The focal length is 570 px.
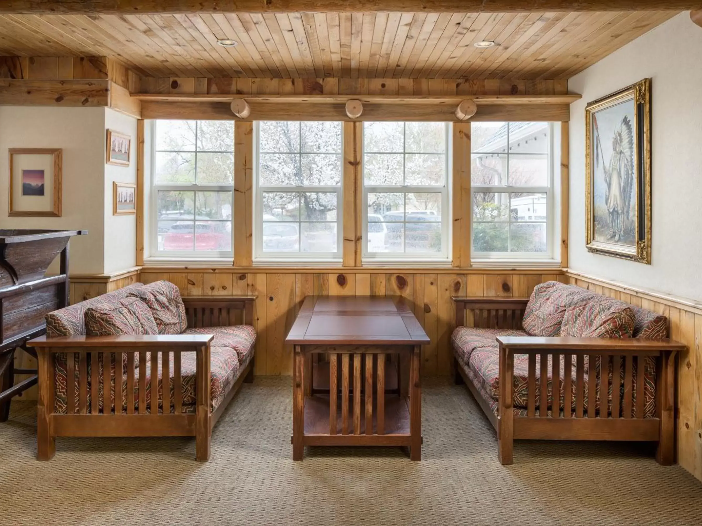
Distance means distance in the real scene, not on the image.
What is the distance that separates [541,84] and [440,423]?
109 inches

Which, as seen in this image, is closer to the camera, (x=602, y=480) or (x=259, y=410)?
(x=602, y=480)

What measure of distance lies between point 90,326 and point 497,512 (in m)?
2.20

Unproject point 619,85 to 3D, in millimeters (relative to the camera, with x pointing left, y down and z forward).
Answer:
(-1722, -1140, 3639)

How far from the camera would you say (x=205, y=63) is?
4069 mm

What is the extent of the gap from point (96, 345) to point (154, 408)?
1.44ft

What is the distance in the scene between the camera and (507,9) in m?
2.55

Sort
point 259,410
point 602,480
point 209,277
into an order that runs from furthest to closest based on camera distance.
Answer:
point 209,277 > point 259,410 > point 602,480

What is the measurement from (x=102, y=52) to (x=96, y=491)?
109 inches

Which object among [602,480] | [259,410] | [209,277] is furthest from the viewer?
[209,277]

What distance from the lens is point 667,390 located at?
2895 millimetres

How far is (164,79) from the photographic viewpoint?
446 centimetres

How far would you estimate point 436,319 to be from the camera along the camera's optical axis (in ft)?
15.0

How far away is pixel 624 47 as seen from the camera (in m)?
3.56

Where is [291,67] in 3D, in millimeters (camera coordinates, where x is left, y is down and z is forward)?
(436, -1430, 4142)

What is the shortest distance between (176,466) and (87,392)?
612mm

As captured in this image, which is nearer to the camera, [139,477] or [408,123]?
[139,477]

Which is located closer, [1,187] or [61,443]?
[61,443]

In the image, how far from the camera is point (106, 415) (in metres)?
2.94

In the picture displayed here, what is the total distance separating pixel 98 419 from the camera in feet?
9.66

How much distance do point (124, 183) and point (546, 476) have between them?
3.43 metres

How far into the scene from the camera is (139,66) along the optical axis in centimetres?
416

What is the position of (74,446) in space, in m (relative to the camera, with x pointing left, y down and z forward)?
(1.52, 1.01, 3.12)
